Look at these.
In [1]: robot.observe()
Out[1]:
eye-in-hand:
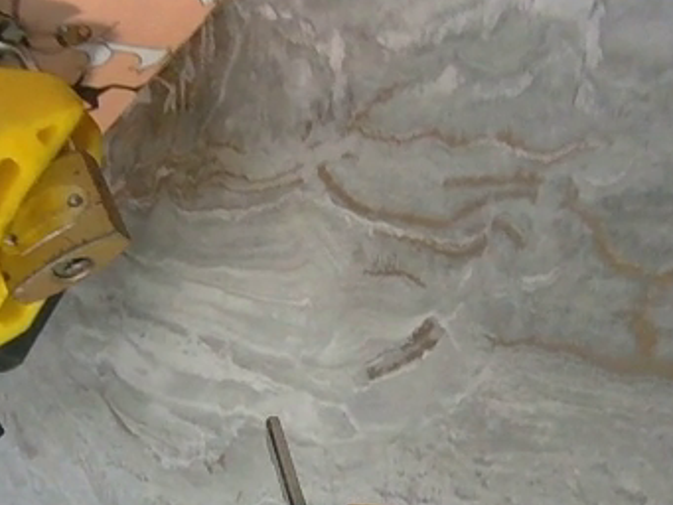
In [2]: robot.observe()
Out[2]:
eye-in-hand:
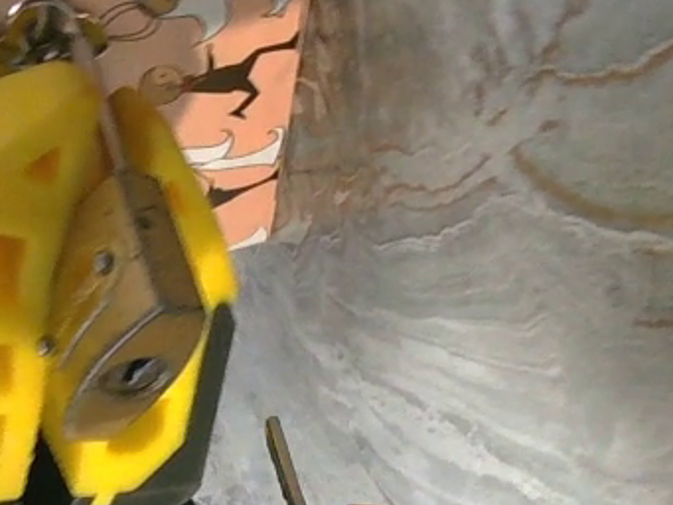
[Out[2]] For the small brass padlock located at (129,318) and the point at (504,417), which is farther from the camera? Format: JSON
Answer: {"result": "point at (504,417)"}
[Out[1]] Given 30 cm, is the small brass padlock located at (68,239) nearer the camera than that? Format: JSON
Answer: {"result": true}
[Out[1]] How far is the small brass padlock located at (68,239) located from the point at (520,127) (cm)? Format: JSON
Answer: {"result_cm": 10.1}
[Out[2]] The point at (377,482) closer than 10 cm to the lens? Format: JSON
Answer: {"result": false}
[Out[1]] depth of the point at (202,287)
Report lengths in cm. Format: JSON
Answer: {"result_cm": 22.2}
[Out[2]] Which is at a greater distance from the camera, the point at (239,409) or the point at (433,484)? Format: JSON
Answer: {"result": "point at (239,409)"}
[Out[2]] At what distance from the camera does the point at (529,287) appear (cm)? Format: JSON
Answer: {"result_cm": 11.5}
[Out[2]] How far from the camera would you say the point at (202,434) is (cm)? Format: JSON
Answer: {"result_cm": 13.5}
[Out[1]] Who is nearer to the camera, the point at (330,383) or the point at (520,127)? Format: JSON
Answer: {"result": "point at (520,127)"}
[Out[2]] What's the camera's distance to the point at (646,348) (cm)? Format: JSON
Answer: {"result_cm": 9.4}
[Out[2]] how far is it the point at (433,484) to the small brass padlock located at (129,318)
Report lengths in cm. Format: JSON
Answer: {"result_cm": 10.3}
